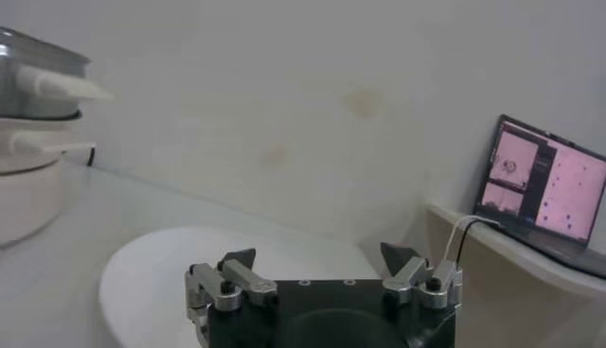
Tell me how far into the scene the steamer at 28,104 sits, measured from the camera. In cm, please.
Around 29.8 centimetres.
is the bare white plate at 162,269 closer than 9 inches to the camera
no
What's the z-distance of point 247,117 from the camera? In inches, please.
The depth is 26.8 inches.
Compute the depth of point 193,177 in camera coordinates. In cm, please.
It's 68.6 centimetres away.
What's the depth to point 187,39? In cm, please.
It's roughly 63.6 centimetres from the lens.
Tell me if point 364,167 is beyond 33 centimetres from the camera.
yes
